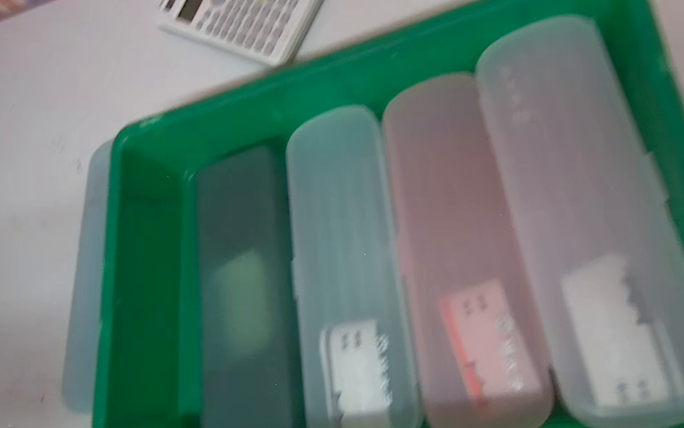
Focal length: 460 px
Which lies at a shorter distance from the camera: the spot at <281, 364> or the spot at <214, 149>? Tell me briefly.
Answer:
The spot at <281, 364> is in front.
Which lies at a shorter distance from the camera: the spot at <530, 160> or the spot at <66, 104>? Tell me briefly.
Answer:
The spot at <530, 160> is in front.
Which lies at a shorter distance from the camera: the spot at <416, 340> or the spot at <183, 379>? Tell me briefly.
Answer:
The spot at <416, 340> is in front.
